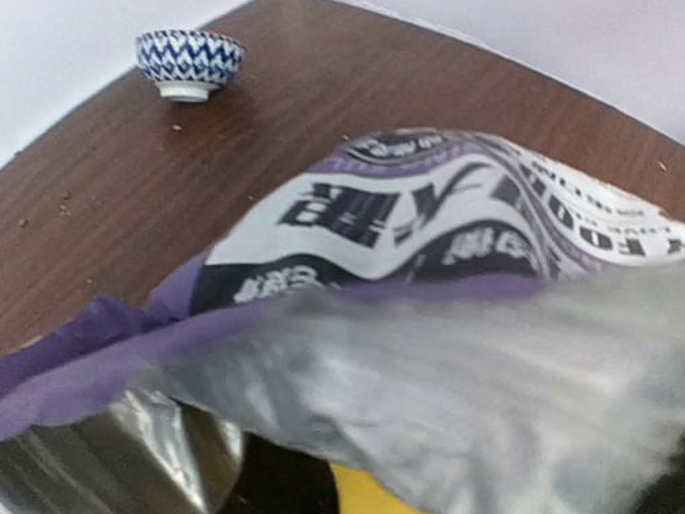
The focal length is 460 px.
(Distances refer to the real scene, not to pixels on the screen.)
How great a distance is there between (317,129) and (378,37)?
0.20 meters

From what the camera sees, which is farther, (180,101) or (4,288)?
(180,101)

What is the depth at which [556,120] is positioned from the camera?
43.4cm

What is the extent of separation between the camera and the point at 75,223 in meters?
0.37

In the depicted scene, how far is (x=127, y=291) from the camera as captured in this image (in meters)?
0.32

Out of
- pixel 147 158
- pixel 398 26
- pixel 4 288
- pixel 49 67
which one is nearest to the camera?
pixel 4 288

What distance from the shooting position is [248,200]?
1.219 ft

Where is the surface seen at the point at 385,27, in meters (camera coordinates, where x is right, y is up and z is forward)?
(0.050, 0.297, 0.543)

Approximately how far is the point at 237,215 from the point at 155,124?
17.2cm

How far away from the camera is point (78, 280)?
13.01 inches

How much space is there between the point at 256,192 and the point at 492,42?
41.0 cm

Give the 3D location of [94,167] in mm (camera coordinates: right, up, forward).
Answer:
(-248, 88, 407)

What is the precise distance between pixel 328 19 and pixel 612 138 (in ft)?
1.28

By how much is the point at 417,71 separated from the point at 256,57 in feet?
0.63

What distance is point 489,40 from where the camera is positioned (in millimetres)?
560

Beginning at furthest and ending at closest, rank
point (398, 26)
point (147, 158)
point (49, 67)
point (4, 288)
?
point (398, 26)
point (49, 67)
point (147, 158)
point (4, 288)

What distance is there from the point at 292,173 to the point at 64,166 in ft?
0.82

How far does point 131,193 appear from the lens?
15.07 inches

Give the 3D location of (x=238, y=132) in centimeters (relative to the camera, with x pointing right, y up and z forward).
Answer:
(-10.1, 11.9, 42.3)

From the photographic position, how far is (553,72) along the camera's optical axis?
0.53m

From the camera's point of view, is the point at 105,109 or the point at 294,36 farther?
the point at 294,36

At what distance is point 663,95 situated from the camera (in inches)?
17.33

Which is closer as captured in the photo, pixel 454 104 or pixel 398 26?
pixel 454 104
